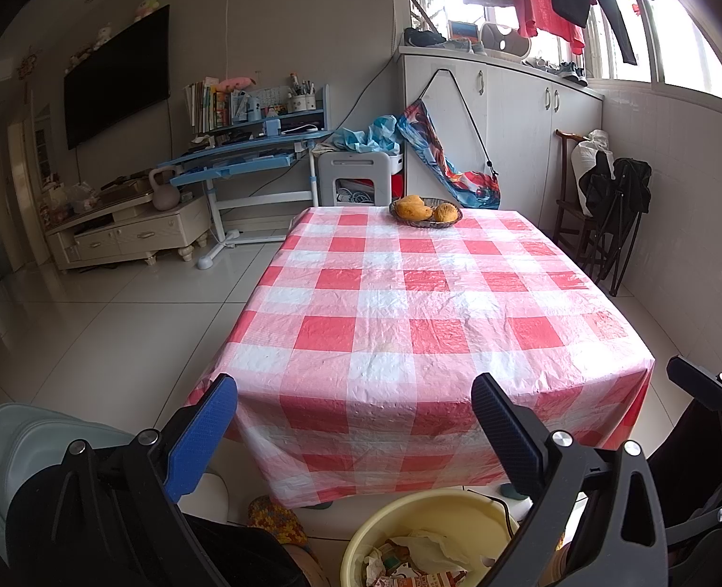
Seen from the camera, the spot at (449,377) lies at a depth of 24 cm.
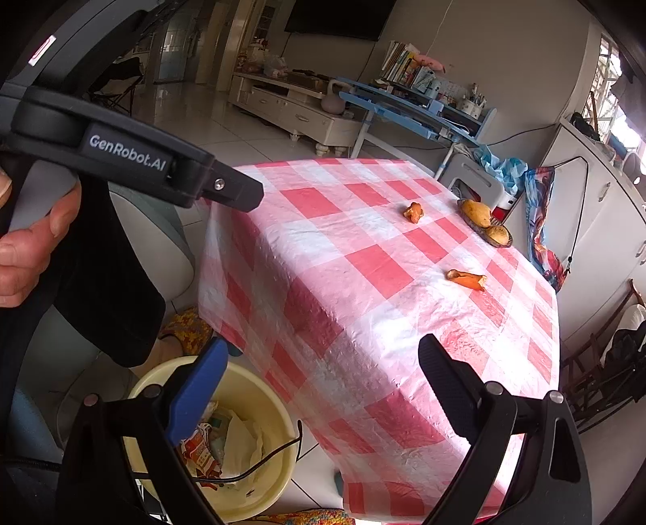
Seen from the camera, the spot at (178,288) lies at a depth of 53 cm.
